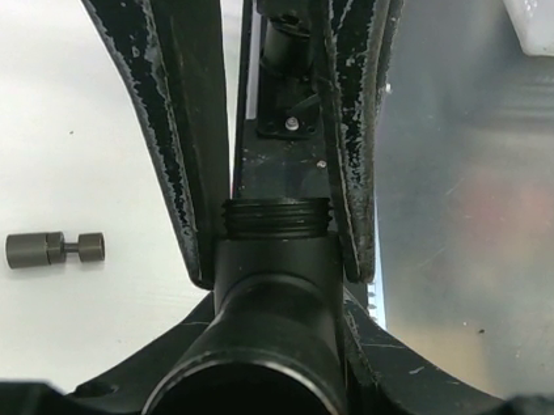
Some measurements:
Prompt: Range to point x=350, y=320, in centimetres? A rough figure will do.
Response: Approximately 11 centimetres.

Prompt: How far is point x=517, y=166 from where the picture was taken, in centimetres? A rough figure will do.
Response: Approximately 54 centimetres.

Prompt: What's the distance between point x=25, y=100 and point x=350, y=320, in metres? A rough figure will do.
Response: About 0.48 metres, straight-line.

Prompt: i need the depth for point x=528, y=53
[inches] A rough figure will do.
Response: I'd estimate 25 inches.

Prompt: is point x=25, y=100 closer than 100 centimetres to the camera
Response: Yes

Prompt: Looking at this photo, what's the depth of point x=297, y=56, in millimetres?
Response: 502 millimetres from the camera.

